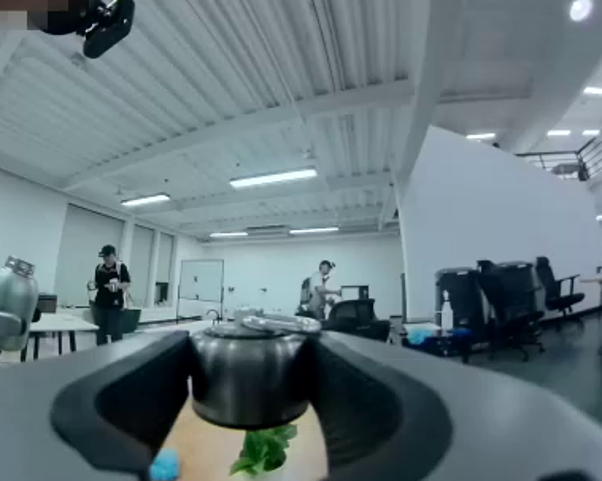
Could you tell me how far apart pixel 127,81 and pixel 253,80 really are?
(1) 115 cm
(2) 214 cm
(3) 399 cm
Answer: (1) 115 cm
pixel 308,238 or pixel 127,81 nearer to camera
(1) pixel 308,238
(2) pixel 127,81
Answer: (2) pixel 127,81
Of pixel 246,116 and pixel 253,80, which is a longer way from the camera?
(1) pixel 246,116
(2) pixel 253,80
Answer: (1) pixel 246,116
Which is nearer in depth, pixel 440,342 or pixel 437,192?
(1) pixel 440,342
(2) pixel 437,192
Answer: (1) pixel 440,342
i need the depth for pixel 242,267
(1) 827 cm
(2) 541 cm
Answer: (2) 541 cm
